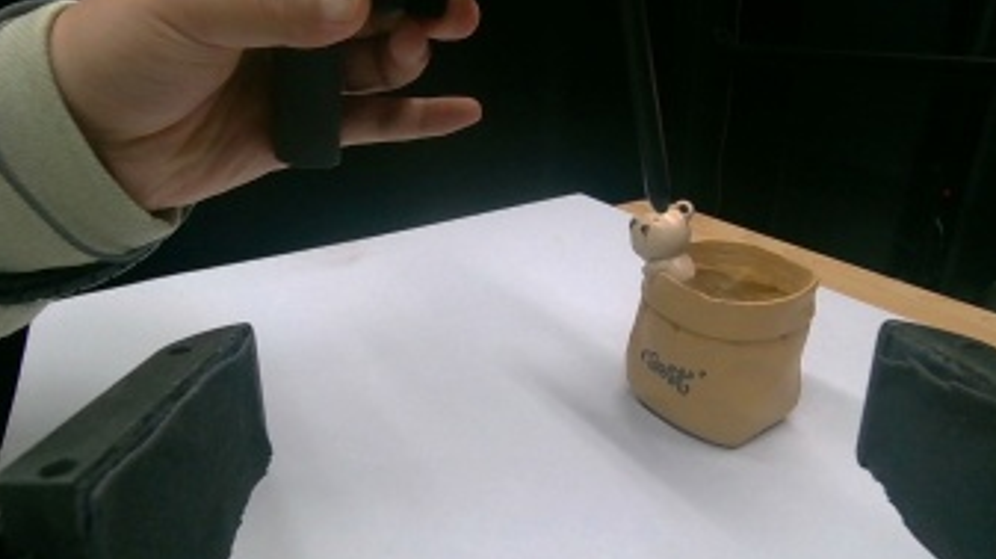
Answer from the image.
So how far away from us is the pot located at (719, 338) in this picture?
27.9 centimetres.
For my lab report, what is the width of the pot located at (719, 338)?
7.6 centimetres.
